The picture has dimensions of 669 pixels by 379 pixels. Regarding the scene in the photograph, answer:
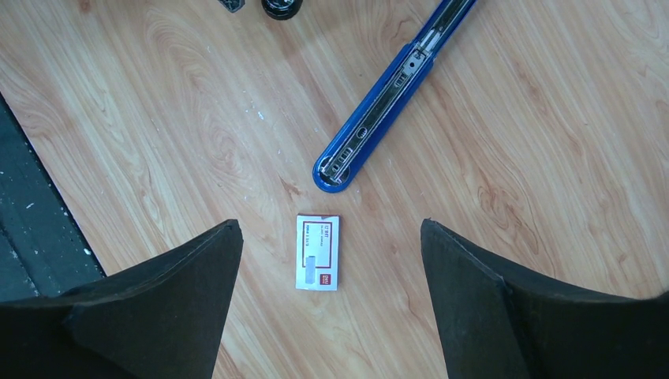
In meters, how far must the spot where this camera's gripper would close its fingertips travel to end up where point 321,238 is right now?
0.161

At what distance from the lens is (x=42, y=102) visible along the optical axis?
32.5 cm

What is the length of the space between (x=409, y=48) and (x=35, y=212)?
1.263 feet

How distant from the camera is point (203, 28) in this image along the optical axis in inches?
12.40

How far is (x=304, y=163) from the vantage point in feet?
1.046

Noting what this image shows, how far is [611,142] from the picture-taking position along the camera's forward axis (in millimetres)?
306

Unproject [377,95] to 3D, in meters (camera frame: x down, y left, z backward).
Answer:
(-0.077, -0.039, -0.285)

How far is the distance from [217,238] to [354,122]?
0.210m

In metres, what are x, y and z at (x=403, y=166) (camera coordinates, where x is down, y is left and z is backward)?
(-0.019, -0.067, -0.315)

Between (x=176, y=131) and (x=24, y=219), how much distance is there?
0.175m

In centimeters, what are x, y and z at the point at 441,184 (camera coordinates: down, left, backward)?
(-0.3, -10.3, -31.4)

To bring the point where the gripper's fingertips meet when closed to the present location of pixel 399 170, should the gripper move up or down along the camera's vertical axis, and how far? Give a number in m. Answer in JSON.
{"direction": "up", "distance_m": 0.034}

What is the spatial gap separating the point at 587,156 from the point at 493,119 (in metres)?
0.093

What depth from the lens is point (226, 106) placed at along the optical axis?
0.318 meters

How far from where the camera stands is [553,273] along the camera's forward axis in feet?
1.033

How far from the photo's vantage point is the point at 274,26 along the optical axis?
31.2 centimetres

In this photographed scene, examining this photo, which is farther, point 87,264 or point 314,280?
point 87,264

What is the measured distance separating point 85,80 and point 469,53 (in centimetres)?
36.3

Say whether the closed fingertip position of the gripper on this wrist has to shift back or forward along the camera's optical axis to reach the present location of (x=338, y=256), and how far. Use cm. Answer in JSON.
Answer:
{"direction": "forward", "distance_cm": 16.0}

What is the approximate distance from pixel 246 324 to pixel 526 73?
354 millimetres

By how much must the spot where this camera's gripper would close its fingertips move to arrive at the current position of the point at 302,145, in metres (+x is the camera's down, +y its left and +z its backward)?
(-0.057, 0.021, -0.168)

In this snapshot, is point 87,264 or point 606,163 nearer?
point 606,163

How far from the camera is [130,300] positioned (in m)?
0.068

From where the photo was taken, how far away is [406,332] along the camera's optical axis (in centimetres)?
32.3

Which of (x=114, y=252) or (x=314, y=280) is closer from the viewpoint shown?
(x=314, y=280)
